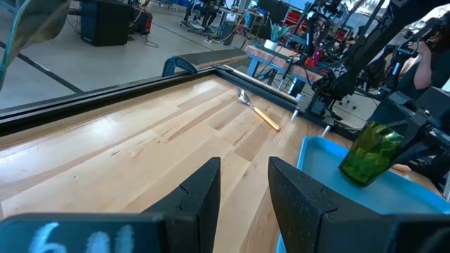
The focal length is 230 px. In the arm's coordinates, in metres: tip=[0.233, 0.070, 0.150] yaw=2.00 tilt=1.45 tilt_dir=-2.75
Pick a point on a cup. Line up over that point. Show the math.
Cup: pixel (374, 151)
Where the gripper would land: below the picture
Offset right in the picture: about 0.306 m
Offset up in the picture: about 0.269 m
Picture right, in the arm's axes = (cos(yaw), sin(yaw)) = (cos(2.00), sin(2.00)) = (-0.416, 0.909)
Picture up, in the arm's axes = (-sin(yaw), cos(yaw)) = (-0.909, -0.416)
Move = offset right * picture right + offset up * picture up = 0.306 * (-0.416, 0.909) + 0.269 * (-0.909, -0.416) = (-0.372, 0.166) m
Target = tip + move = (0.233, 0.070) + (-0.372, 0.166) = (-0.139, 0.236) m
Length of the move = sqrt((-0.372)^2 + 0.166^2) = 0.407 m
Already lined up (within 0.02 m)? 0.407 >= 0.02, so no
